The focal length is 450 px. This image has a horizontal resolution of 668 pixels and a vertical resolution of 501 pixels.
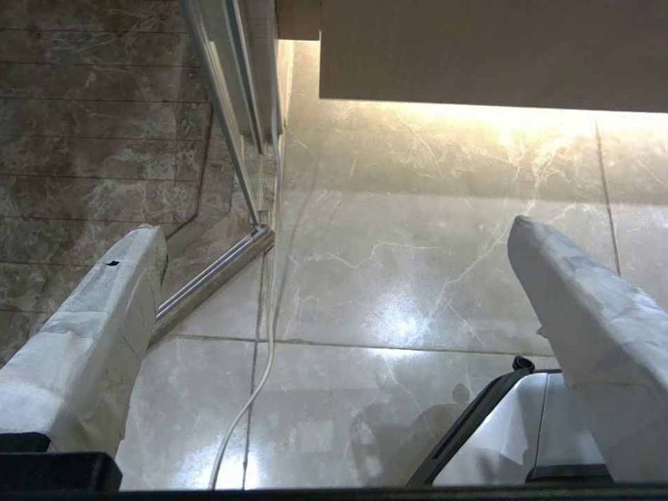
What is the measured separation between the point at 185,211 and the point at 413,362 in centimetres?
39.6

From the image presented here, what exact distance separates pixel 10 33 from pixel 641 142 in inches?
42.91

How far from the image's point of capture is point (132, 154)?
681mm

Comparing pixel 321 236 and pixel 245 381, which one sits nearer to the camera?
pixel 245 381

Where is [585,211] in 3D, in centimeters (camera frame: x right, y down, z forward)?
(39.5, -6.3, 74.8)

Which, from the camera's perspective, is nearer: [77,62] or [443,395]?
[443,395]

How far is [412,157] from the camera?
74.1 cm

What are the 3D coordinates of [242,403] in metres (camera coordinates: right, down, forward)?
(-0.125, 0.204, 0.595)

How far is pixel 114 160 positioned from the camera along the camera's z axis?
0.675 meters

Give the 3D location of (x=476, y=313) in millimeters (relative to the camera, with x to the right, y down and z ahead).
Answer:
(204, 92, 678)

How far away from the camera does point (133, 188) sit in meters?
0.662

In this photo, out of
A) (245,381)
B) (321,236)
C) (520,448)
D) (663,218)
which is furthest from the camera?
(663,218)

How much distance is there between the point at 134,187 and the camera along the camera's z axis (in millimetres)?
663

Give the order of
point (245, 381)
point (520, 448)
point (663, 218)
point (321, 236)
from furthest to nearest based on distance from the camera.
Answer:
point (663, 218)
point (321, 236)
point (245, 381)
point (520, 448)

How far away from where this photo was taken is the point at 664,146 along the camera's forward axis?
801 millimetres

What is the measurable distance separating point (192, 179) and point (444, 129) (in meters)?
0.417

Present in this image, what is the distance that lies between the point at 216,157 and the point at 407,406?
1.517ft

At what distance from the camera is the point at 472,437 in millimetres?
397

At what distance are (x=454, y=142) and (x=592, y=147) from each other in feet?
0.767

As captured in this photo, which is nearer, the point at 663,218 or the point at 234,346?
the point at 234,346

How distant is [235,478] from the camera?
540 mm

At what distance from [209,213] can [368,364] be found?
1.040ft

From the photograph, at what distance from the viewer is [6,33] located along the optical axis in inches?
28.79
